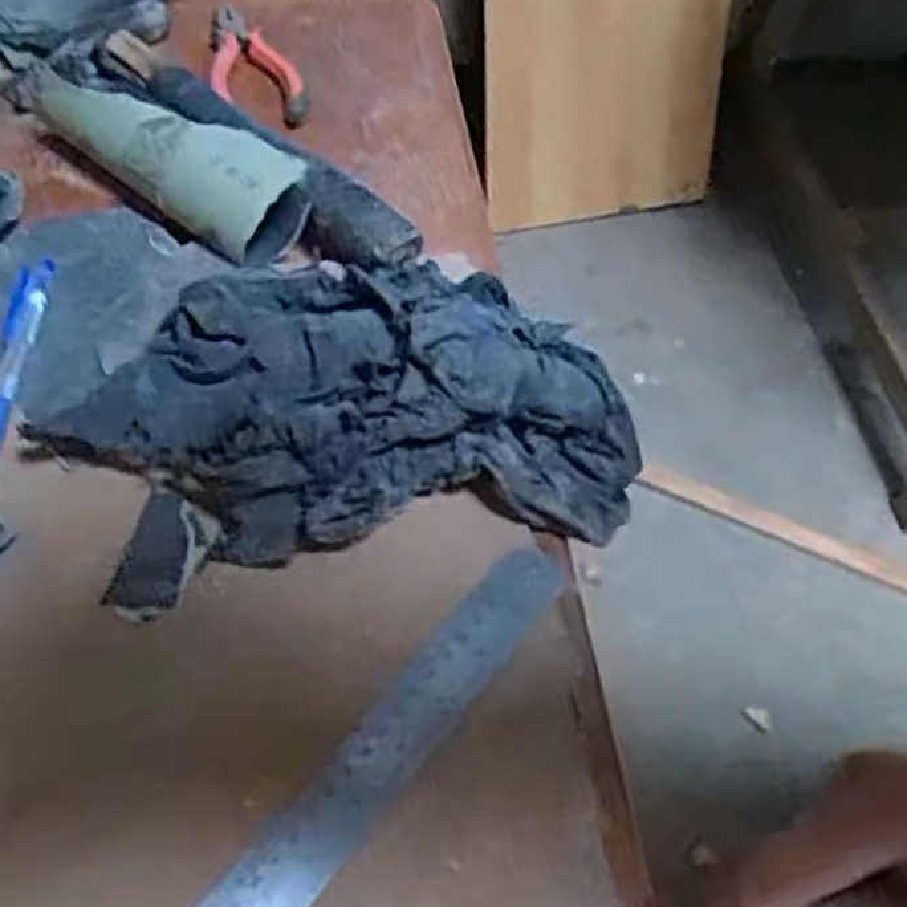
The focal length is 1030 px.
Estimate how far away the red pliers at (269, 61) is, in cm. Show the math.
Opposite edges: (211, 22), (307, 116)
Real size across the line of sight ≈ 8.0 cm
Size in the image = √((307 − 211)² + (116 − 22)²) = 134 px
Depth = focal length × real size / size in the image = 1030 × 8.0 / 134 = 61.5 cm
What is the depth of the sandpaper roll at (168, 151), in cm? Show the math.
Opposite edges: (30, 85), (303, 228)
Real size across the line of sight ≈ 15.8 cm
Size in the image = √((303 − 30)² + (228 − 85)²) = 308 px
Depth = focal length × real size / size in the image = 1030 × 15.8 / 308 = 52.8 cm
